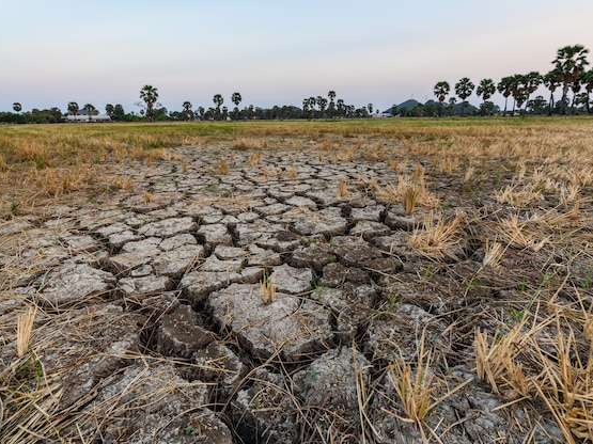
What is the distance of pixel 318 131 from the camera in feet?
44.1

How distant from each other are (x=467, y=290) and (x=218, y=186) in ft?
10.5

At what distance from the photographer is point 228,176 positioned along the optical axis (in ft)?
15.6

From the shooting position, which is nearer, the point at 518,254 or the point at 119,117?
the point at 518,254

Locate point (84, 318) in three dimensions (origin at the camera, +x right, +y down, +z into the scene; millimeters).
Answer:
(-965, 441, 1477)

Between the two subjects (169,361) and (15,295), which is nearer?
(169,361)

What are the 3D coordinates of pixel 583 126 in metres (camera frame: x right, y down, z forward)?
(13.16, -4.38, 15.04)

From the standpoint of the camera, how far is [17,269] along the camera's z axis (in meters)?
1.89

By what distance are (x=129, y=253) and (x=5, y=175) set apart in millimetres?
3792

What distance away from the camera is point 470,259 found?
2013 millimetres

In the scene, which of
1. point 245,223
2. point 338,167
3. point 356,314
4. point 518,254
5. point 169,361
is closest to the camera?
point 169,361

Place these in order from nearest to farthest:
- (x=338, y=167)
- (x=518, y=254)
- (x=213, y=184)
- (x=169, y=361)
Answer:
(x=169, y=361) → (x=518, y=254) → (x=213, y=184) → (x=338, y=167)

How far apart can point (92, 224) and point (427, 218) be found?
8.87ft

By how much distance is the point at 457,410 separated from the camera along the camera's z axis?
990 millimetres

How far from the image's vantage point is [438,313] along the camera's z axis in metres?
1.48

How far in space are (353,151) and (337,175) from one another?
230 cm

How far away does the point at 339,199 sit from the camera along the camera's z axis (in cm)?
338

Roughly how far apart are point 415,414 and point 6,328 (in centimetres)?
166

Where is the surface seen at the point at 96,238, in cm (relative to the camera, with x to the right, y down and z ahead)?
(-149, 12, 241)

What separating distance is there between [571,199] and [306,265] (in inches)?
101

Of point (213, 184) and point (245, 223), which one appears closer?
point (245, 223)

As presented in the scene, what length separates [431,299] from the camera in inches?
62.2

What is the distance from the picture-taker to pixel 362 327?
143cm
